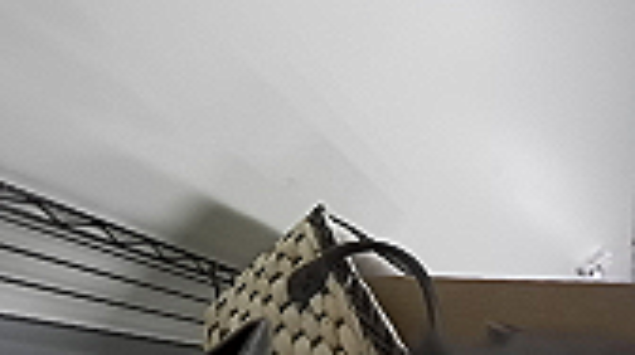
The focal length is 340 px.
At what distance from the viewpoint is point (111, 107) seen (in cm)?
35.4

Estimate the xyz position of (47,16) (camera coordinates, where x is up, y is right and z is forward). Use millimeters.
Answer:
(147, -230, 291)

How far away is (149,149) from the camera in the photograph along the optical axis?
1.303 feet

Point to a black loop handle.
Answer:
(368, 251)

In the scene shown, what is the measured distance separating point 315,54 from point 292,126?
3.87 inches

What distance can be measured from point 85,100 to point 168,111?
0.079m

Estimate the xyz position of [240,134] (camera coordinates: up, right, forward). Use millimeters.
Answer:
(68, -94, 438)

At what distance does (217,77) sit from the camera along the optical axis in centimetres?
38.3

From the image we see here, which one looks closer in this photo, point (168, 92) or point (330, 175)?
point (168, 92)

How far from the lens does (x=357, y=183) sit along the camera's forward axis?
22.99 inches

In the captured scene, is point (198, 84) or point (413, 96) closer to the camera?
point (198, 84)

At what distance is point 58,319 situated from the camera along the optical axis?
0.446 meters

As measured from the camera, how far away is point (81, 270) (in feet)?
1.431

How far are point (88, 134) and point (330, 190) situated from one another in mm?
344

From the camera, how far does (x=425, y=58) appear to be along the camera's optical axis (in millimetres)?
496

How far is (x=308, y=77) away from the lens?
17.01 inches

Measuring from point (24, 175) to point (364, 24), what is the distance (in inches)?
16.49
